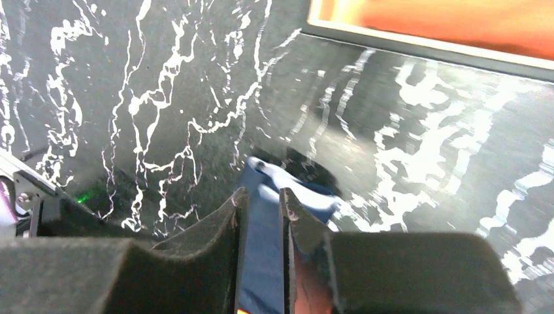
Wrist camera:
### Tell which is farther away: the spot at [166, 86] or the spot at [79, 131].
The spot at [79, 131]

### Tell which is farther away: the spot at [519, 229] or the spot at [259, 294].
The spot at [259, 294]

### Tell which is farther away: the spot at [180, 293] or the spot at [19, 33].
The spot at [19, 33]

### Work out how far the spot at [260, 38] is from the camera's viewpoint. Report lengths in centimeters.
Approx. 21.4 cm

### Could you tell me how far apart the spot at [166, 86] and the spot at [519, 229] really are? Report lengths in centimeters.
Approx. 30.3 cm

### What is the true 3D distance from the spot at [260, 38] to the spot at [19, 33]? Report lengths in centimeters.
Approx. 28.6 cm

### How distant is the spot at [259, 294] from the spot at [79, 131]? Report lengths in centimeters.
Approx. 27.7 cm

